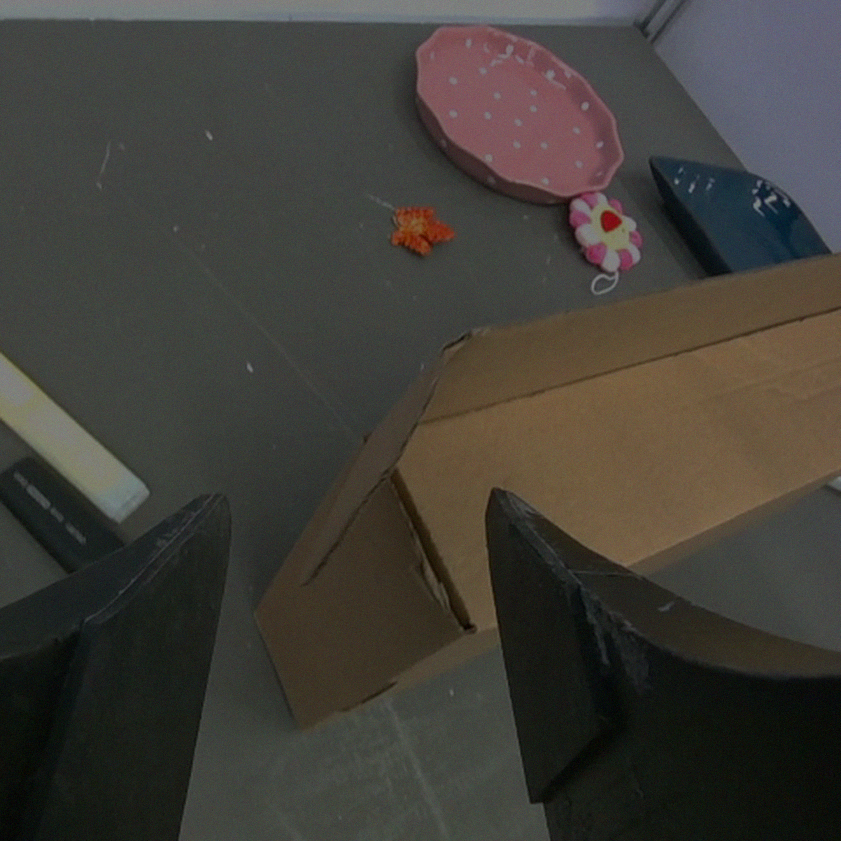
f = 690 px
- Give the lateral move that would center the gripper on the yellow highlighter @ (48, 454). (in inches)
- Maybe 5.9 inches left.
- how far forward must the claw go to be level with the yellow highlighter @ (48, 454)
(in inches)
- About 4.7 inches, forward only.
